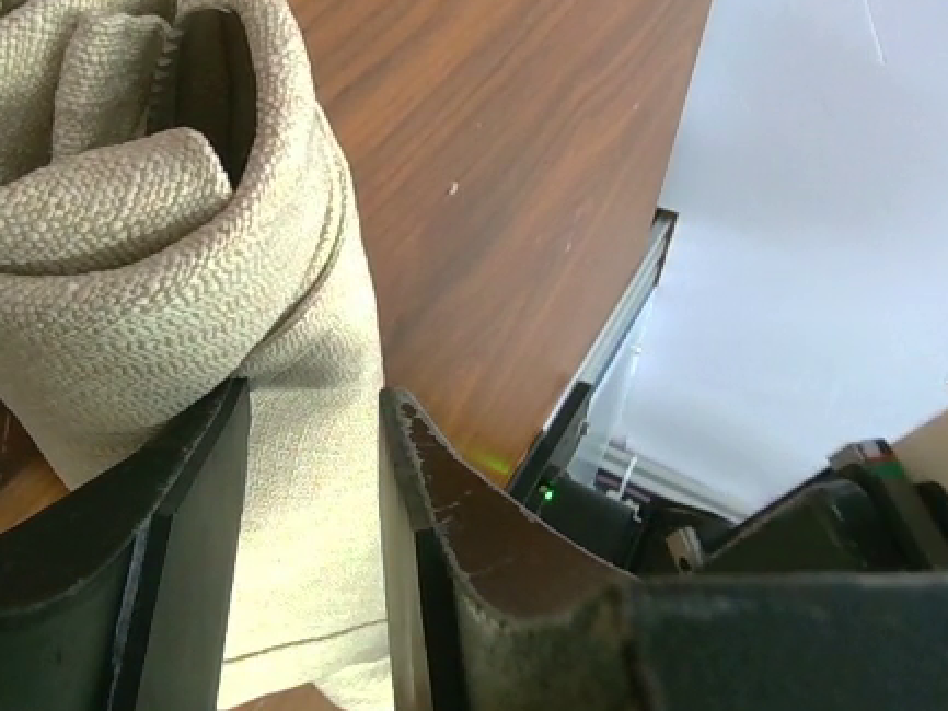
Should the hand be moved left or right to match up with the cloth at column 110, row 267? Confirmed: left.
